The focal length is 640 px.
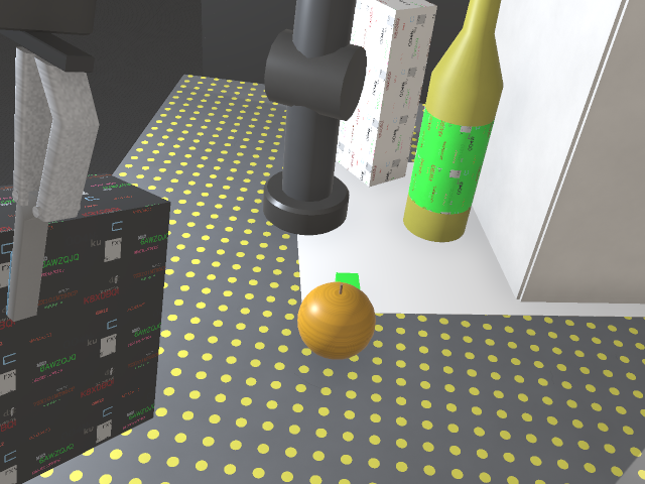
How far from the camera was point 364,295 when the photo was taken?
0.577 meters

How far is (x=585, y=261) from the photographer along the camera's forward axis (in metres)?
0.654

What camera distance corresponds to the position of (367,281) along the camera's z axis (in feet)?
2.250

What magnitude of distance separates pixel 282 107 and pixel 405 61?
305 millimetres

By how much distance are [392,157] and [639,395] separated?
40.5cm

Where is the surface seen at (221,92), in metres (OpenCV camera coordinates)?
(-0.163, -0.241, 1.041)

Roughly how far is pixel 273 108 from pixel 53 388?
0.723 meters

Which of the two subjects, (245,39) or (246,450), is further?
(245,39)

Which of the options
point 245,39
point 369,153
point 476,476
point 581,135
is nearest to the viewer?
point 476,476

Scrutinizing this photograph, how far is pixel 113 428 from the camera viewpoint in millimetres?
398

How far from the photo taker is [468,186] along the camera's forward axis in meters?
0.717

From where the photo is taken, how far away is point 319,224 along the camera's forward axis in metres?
0.733

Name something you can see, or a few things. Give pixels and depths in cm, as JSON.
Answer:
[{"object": "box", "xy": [386, 88], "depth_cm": 76.3}]

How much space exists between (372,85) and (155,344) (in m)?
0.481

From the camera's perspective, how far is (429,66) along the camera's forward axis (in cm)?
121.2

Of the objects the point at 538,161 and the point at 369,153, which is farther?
the point at 369,153

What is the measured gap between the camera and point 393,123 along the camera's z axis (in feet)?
2.633

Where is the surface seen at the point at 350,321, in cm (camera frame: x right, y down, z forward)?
(2.4, 6.8, 55.3)
